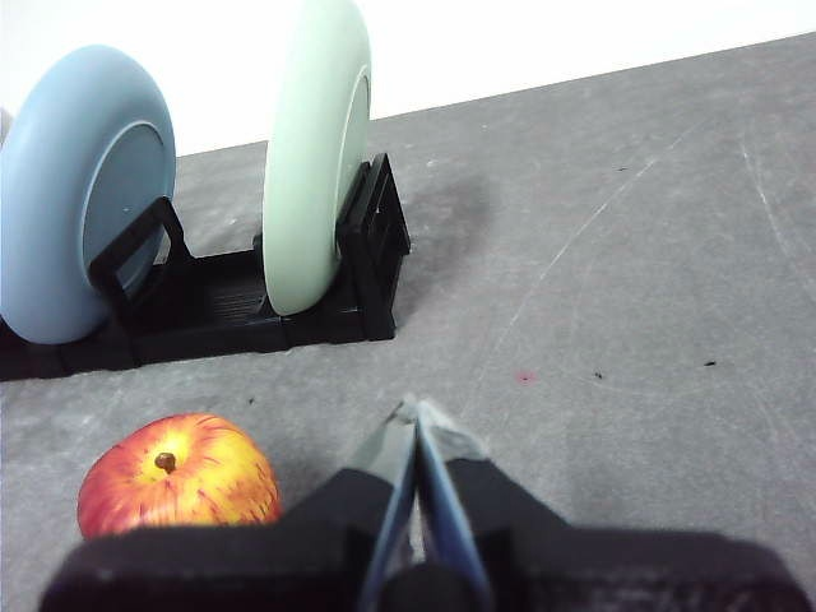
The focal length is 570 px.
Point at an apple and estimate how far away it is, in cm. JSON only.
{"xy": [185, 471], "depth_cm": 21.1}
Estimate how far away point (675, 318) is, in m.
0.316
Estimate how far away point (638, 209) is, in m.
0.419
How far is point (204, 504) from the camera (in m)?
0.203
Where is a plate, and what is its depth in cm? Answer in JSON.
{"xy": [89, 152], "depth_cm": 32.2}
